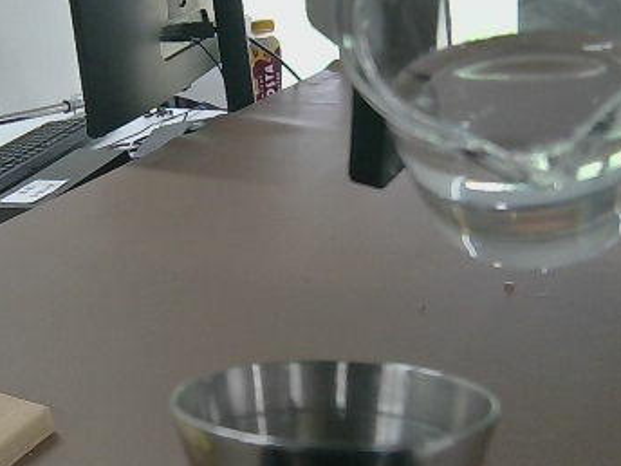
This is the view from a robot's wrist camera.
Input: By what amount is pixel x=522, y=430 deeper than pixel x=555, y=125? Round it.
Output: 13 inches.
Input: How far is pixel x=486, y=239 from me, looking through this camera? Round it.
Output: 5 inches.
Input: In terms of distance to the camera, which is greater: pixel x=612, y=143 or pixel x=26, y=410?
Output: Pixel x=26, y=410.
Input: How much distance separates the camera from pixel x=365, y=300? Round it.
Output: 23 inches.
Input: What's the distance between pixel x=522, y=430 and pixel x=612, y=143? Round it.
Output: 14 inches.
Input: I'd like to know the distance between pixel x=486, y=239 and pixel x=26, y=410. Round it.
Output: 15 inches.
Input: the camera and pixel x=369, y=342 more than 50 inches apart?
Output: Nope.
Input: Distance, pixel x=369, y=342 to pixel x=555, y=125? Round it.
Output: 17 inches.
